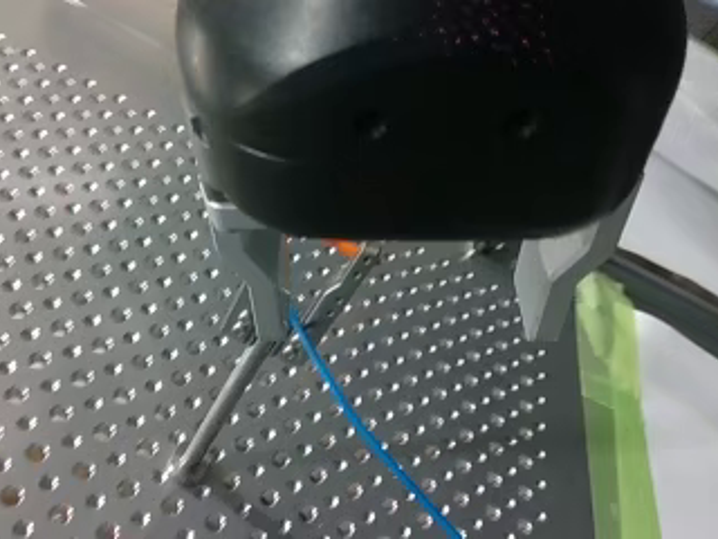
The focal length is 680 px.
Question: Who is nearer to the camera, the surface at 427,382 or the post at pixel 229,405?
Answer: the post at pixel 229,405

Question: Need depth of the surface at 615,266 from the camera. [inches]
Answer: 22.8 inches

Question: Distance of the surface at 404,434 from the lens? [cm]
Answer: 37.1 centimetres

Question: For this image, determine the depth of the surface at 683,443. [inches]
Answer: 18.4 inches

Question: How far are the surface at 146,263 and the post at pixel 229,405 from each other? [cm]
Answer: 13.3 centimetres

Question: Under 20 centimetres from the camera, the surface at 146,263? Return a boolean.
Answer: false

